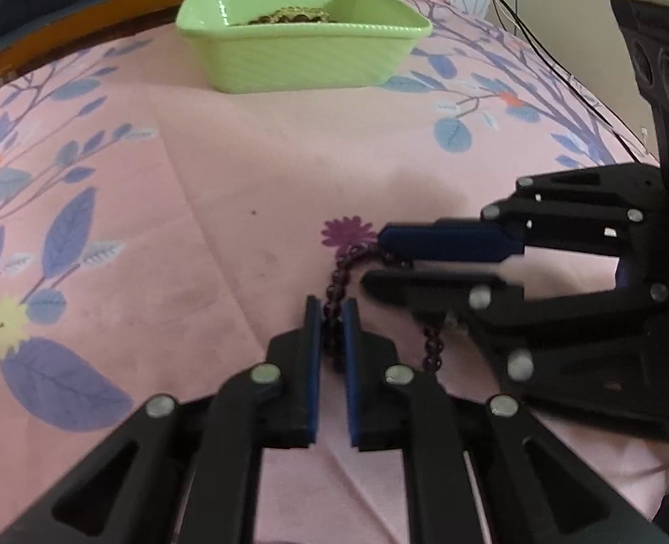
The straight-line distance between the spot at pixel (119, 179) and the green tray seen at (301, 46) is thirteen centimetres.
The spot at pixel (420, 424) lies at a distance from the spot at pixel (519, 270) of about twelve centimetres.
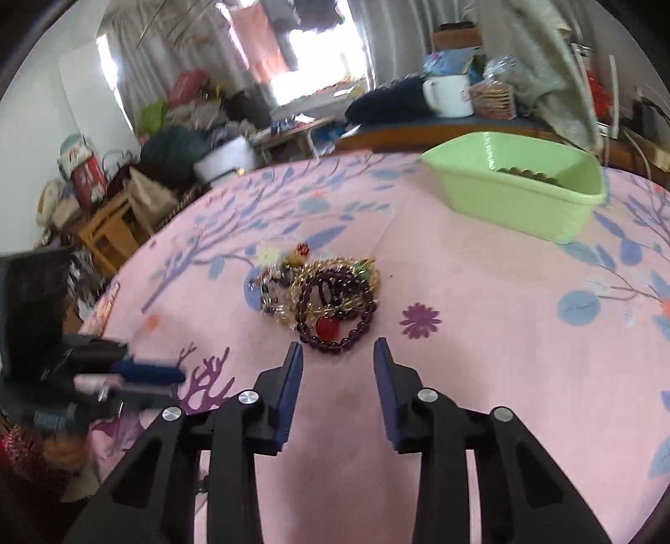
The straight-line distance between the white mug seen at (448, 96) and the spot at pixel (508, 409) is forty-seven centimetres.
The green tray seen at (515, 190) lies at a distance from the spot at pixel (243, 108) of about two hundred forty centimetres.
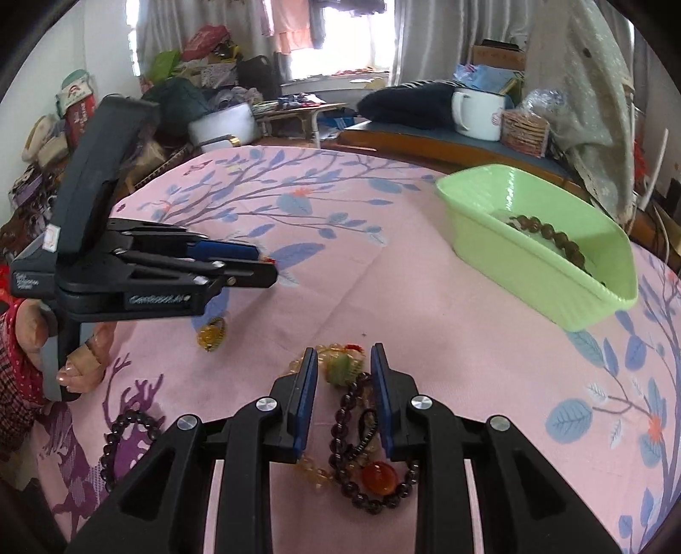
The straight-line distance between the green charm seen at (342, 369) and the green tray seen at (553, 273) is thirteen centimetres.
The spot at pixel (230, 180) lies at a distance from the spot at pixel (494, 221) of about thirty-eight centimetres.
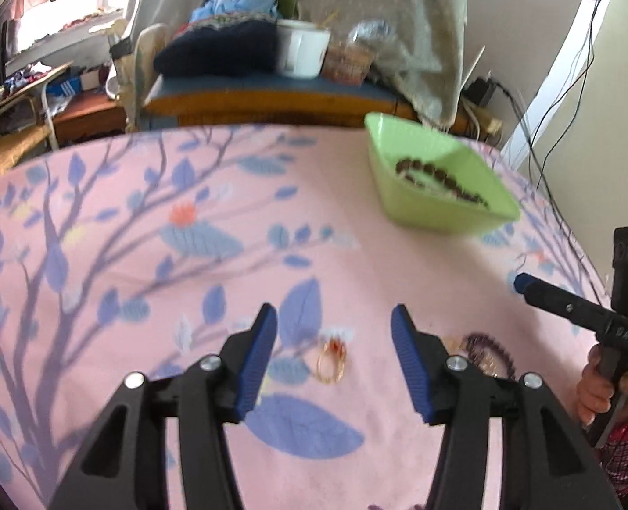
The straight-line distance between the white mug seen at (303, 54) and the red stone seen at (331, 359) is thirty-eight centimetres.
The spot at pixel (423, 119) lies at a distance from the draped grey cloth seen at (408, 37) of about fifteen centimetres.
